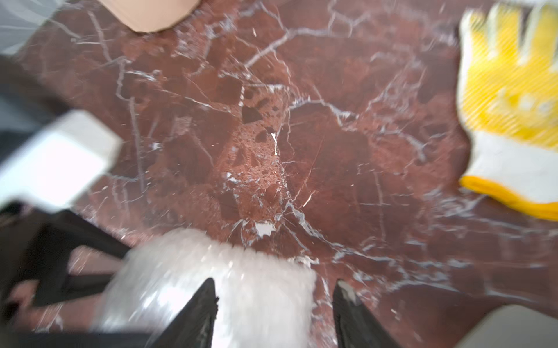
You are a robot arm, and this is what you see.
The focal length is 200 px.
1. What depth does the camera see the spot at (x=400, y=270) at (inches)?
7.0 inches
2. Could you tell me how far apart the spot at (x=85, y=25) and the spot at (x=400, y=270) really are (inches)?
22.9 inches
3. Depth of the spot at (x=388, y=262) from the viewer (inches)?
7.1 inches
